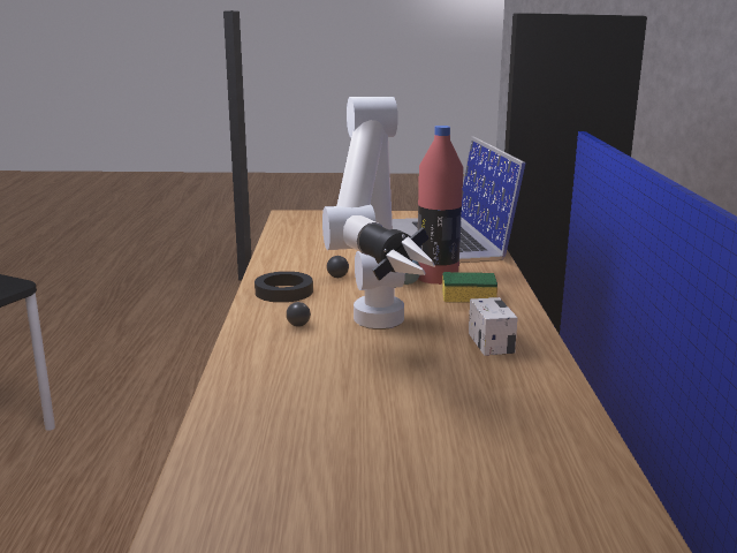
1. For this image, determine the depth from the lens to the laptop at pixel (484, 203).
The image puts the laptop at pixel (484, 203) at a depth of 6.0 feet.
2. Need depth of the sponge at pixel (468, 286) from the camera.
In camera coordinates, the sponge at pixel (468, 286) has a depth of 4.8 feet.
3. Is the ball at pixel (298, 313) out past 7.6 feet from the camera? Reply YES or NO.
NO
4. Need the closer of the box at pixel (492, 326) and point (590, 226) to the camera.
Looking at the box at pixel (492, 326) and point (590, 226), the camera sits closer to the box at pixel (492, 326).
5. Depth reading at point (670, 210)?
The camera's distance to point (670, 210) comes out to 4.8 feet.
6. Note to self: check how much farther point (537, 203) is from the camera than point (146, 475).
Along the optical axis, point (537, 203) is offset behind point (146, 475) by 1.7 feet.
